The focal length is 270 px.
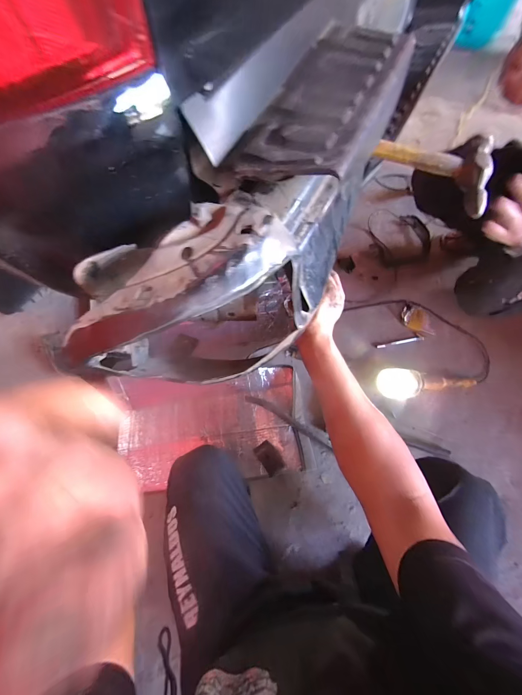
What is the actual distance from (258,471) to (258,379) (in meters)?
0.269

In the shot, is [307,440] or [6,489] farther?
[307,440]

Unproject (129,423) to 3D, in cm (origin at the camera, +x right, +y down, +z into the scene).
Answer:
(-40.9, 23.6, 85.2)

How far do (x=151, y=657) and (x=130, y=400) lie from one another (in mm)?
606

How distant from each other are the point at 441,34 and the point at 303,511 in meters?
1.269

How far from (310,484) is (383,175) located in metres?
1.282

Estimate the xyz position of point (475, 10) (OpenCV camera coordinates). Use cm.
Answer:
(113.5, -178.4, 144.9)

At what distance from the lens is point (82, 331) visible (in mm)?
202

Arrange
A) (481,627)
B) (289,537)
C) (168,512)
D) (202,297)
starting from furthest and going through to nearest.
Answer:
(289,537), (168,512), (481,627), (202,297)

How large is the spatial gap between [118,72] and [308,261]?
0.224m

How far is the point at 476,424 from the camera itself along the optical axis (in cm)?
79.2

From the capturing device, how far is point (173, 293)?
193 mm

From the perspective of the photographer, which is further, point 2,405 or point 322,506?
point 322,506

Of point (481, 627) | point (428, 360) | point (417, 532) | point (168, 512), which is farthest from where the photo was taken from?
point (428, 360)

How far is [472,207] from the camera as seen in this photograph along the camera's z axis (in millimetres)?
266

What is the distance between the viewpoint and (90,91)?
17.7 centimetres

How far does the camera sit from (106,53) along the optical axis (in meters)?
0.169

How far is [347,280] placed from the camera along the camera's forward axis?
105.5 cm

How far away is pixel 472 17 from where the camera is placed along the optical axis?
145.9cm

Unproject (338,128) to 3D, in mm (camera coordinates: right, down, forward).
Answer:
(70, -198, 247)

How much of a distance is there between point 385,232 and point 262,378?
0.796m

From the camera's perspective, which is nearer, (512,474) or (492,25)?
(512,474)

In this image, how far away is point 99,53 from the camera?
168 millimetres
